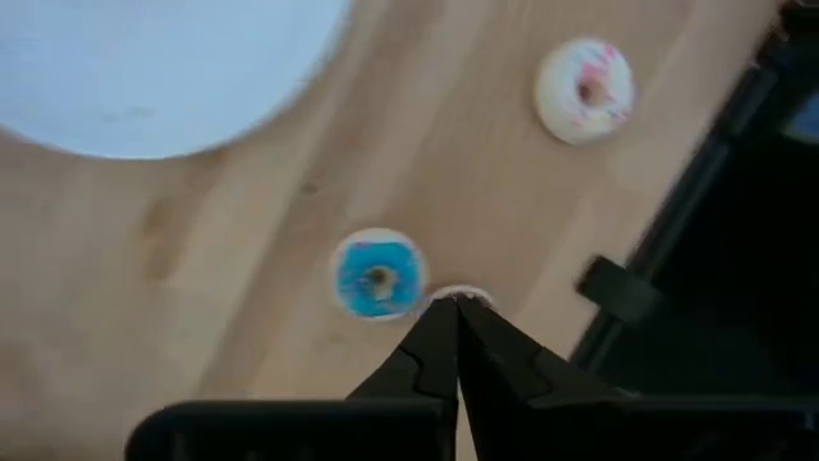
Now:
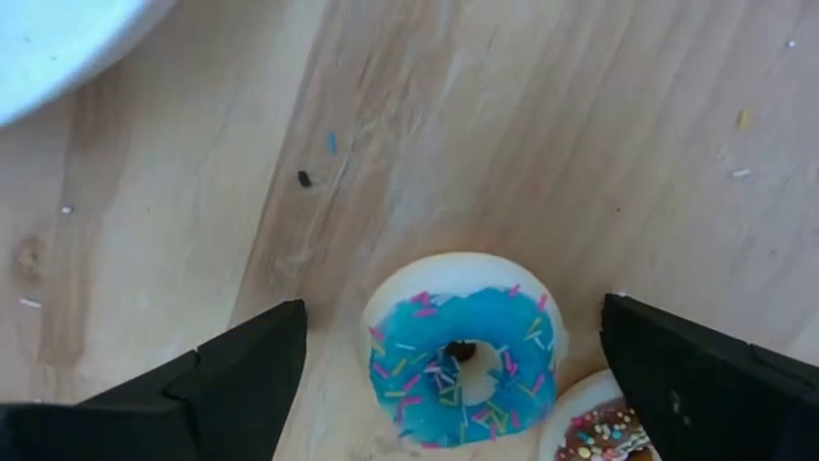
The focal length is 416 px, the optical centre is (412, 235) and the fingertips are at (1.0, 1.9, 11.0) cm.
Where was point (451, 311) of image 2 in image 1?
[373, 250]
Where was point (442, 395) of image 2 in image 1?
[365, 294]
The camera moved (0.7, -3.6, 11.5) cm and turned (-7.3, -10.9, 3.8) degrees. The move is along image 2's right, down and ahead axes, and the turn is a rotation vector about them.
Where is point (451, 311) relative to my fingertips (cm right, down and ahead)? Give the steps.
Match in image 1: (373, 250)
Lens distortion: small
Without the rotation = (373, 250) rotated by (7.3, 10.9, -3.8) degrees = (452, 197)
Parallax in y = 197 - 311 = -114 px
Pixels from centre = 197 - 235 = -38 px
Depth = (focal length * move down - pixels from centre * move ahead) / parallax = (416 * (-3.6) - (-38) * 11.5) / (-114) = (-1497.6 - (-437)) / (-114) = -1060.6 / (-114) = 9.3 cm
Right of the camera = (x - centre x) * depth / focal length = (451 - 412) * 9.3 / 416 = 0.9 cm
Down from the camera = (y - centre y) * depth / focal length = (311 - 235) * 9.3 / 416 = 1.7 cm
Offset = (right, down, depth) - fingertips = (0.9, 1.7, 9.3) - (1.0, 1.9, 11.0) = (-0.1, -0.2, -1.7) cm
Would the fingertips close on that exact spot? yes
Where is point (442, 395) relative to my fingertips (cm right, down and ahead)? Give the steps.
Match in image 1: (365, 294)
Lens distortion: small
Without the rotation = (365, 294) rotated by (7.3, 10.9, -3.8) degrees = (447, 241)
Parallax in y = 241 - 395 = -154 px
Pixels from centre = 241 - 235 = 6 px
Depth = (focal length * move down - pixels from centre * move ahead) / parallax = (416 * (-3.6) - 6 * 11.5) / (-154) = (-1497.6 - 69) / (-154) = -1566.6 / (-154) = 10.2 cm
Right of the camera = (x - centre x) * depth / focal length = (442 - 412) * 10.2 / 416 = 0.7 cm
Down from the camera = (y - centre y) * depth / focal length = (395 - 235) * 10.2 / 416 = 3.9 cm
Offset = (right, down, depth) - fingertips = (0.7, 3.9, 10.2) - (1.0, 1.9, 11.0) = (-0.3, 2.0, -0.8) cm
Would the fingertips close on that exact spot? maybe
